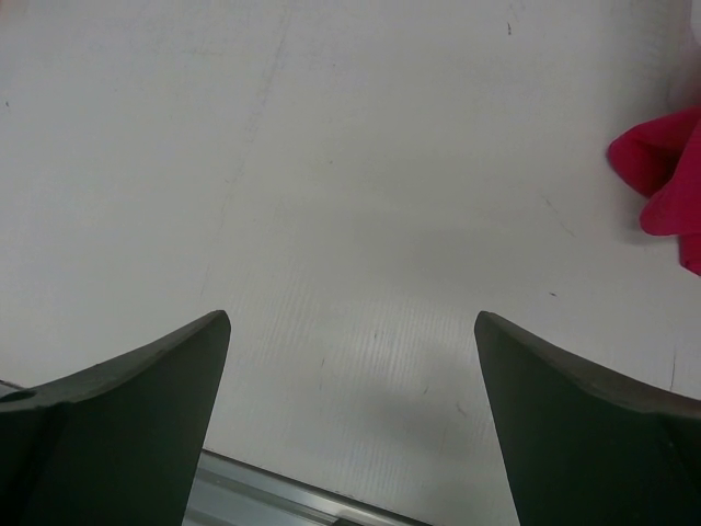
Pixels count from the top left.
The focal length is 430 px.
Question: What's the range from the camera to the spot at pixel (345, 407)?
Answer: 13.0 in

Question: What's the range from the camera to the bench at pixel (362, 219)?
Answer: 14.3 in

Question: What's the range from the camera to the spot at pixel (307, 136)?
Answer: 15.4 in

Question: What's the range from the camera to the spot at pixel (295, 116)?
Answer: 15.6 in

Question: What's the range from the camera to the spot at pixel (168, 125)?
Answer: 16.5 in

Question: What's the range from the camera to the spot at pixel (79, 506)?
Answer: 2.9 in

